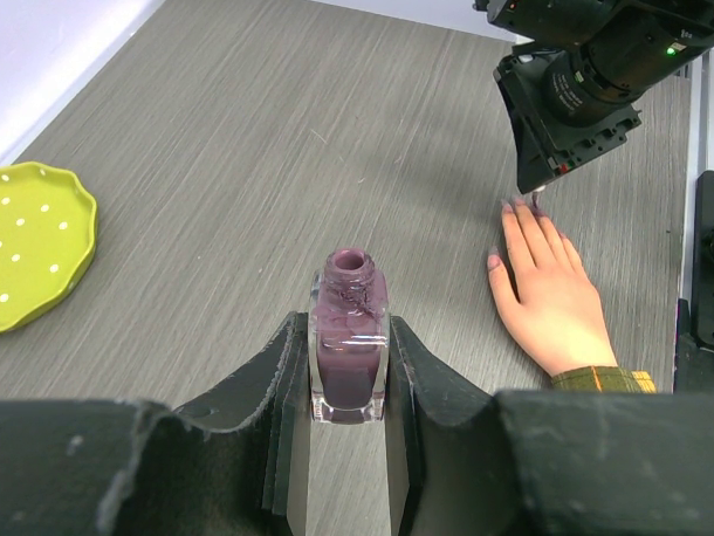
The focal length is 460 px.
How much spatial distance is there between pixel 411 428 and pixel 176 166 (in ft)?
1.63

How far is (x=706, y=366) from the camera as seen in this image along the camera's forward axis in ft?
1.25

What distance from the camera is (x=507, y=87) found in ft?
1.14

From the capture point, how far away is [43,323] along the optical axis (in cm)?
41.6

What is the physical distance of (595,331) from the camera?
14.34 inches

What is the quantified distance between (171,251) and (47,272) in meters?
0.12

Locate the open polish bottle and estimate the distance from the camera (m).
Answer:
(349, 358), 0.108 m

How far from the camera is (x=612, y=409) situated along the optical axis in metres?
0.03

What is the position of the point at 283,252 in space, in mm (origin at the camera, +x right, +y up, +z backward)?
(-71, 15, -445)

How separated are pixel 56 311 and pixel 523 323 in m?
0.42

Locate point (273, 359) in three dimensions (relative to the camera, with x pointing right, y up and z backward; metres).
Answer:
(-0.019, -0.021, -0.104)

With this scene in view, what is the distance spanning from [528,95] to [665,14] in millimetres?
105

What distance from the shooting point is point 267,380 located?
0.09 m

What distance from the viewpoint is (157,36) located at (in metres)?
0.61

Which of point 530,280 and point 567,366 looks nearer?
point 567,366

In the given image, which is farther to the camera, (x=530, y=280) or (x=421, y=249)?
(x=421, y=249)

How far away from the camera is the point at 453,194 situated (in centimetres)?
47.2

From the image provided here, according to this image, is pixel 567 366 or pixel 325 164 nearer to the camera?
pixel 567 366
